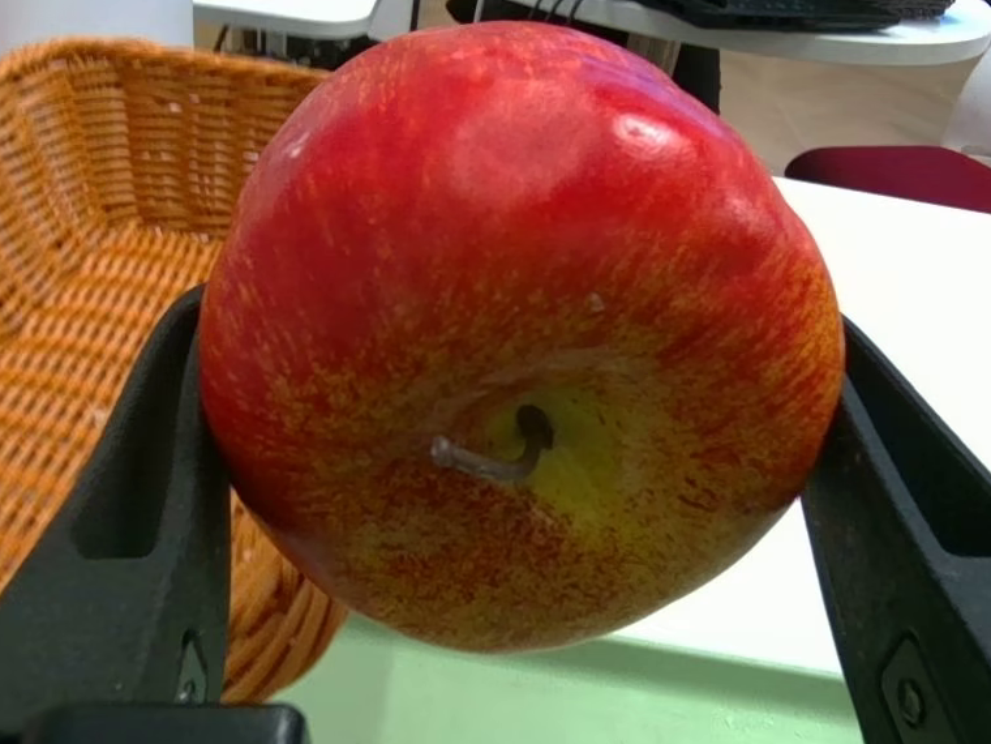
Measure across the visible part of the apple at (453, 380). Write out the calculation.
Physical size ≈ 6.7 cm
Edges: (267, 529), (747, 148)
Size in pixels = sqrt((747 - 267)^2 + (529 - 148)^2) = 613 px
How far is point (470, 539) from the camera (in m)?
0.097
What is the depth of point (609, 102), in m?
0.081
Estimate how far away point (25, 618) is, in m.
0.073
